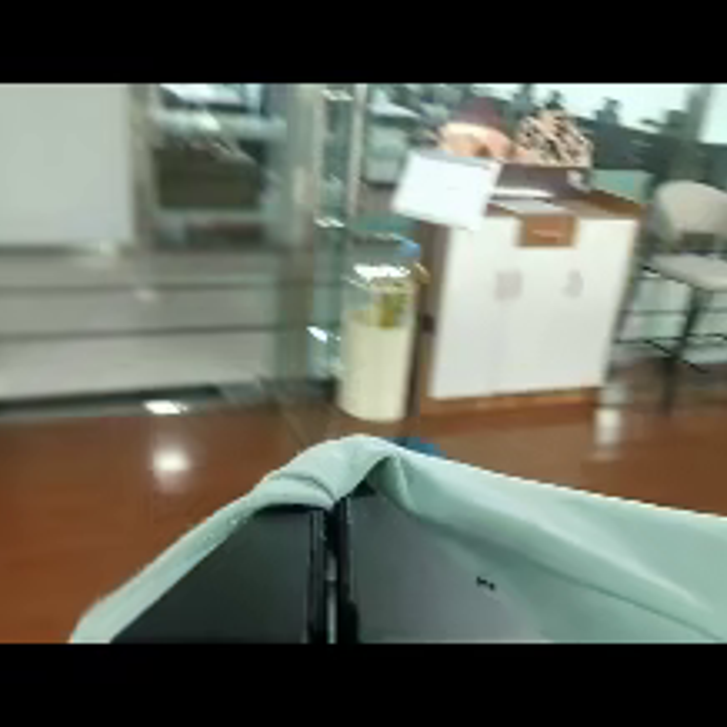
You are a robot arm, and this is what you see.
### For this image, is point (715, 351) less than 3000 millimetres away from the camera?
No

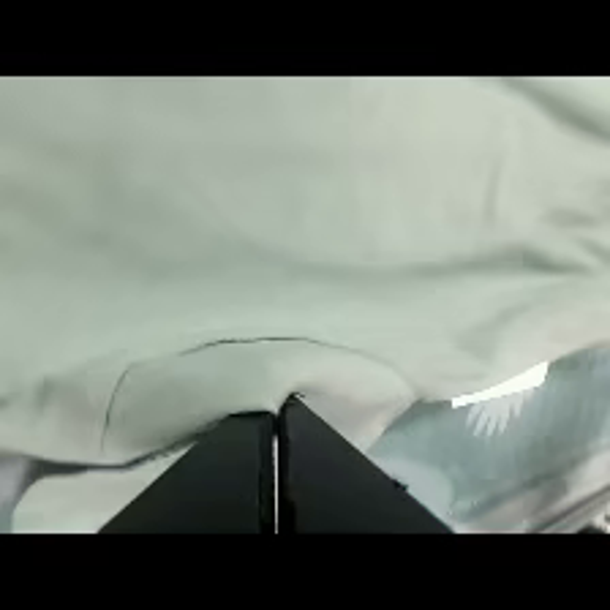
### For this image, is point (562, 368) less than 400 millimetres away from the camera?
No

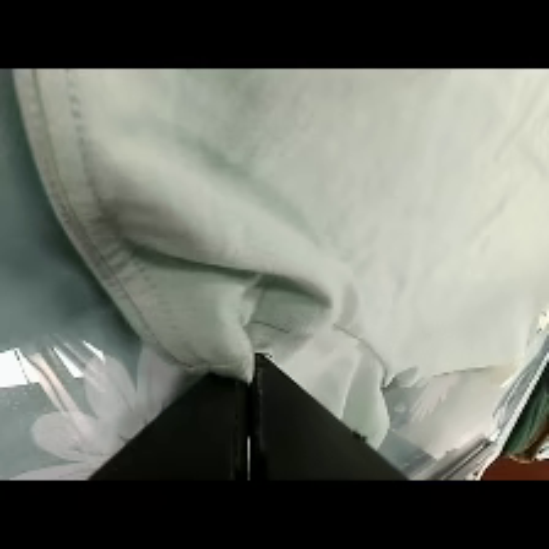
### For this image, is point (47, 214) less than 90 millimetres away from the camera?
No

